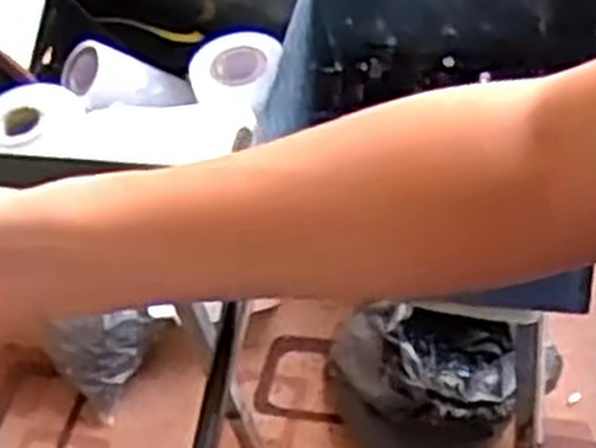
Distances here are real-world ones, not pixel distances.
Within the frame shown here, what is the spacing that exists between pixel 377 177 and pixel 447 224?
3.0 centimetres

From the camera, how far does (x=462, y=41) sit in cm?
72.1

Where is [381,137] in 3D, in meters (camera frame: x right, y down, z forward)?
(0.031, -0.032, 0.358)

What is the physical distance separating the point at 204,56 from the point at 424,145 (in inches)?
13.18

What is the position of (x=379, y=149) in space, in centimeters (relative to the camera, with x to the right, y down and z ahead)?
(3.0, -2.7, 35.5)

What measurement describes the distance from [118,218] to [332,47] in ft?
1.40

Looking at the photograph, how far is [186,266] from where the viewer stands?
0.38 metres

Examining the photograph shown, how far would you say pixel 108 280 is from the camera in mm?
380

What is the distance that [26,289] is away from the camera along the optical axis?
386mm

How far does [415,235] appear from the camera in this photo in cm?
35.6

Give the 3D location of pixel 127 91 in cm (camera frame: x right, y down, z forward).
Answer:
(-11.7, -9.2, 68.4)

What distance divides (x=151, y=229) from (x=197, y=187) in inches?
0.90

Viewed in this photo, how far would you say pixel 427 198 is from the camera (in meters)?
0.35

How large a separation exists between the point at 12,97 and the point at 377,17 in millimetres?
269

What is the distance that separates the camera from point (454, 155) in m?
0.35

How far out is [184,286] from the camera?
1.240 feet

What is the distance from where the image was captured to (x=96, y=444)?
1.53 m
